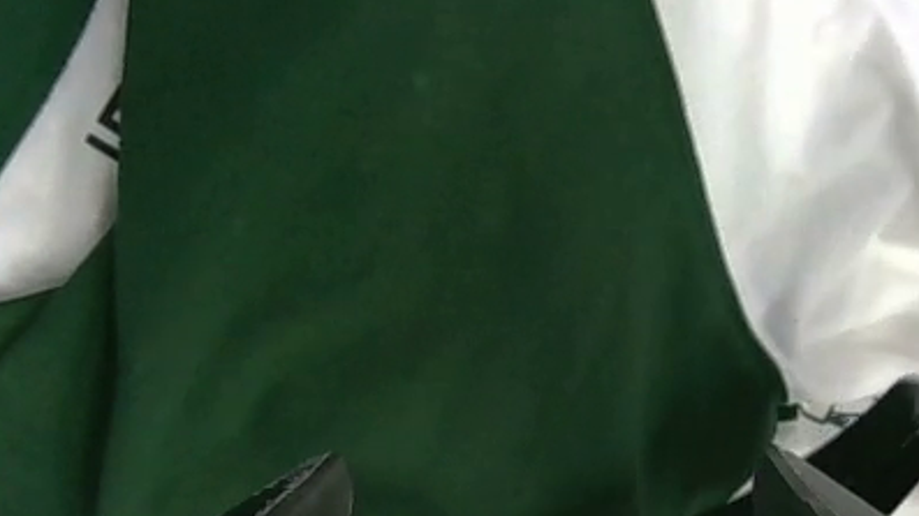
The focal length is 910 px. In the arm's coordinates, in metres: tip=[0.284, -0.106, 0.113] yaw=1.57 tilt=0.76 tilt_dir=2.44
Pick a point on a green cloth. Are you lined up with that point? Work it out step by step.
Green cloth: at (413, 246)
Where the gripper would land if lowered vertically: (348, 330)
Gap right in the image ≈ 0.018 m
Gap up in the image ≈ 0.019 m
Image right, in the arm's axes = (cos(yaw), sin(yaw)) = (cos(1.57), sin(1.57)) = (0.001, 1.000)
Image up, in the arm's axes = (-sin(yaw), cos(yaw)) = (-1.000, 0.001)
Move = gap right × image right + gap up × image up = 0.018 × (0.001, 1.000) + 0.019 × (-1.000, 0.001) = (-0.019, 0.018) m
Goal = tip + move = (0.284, -0.106) + (-0.019, 0.018) = (0.265, -0.088) m
Distance to move = √((-0.019)² + 0.018²) = 0.026 m
Lined up (within 0.02 m)? 0.026 ≥ 0.02, so no
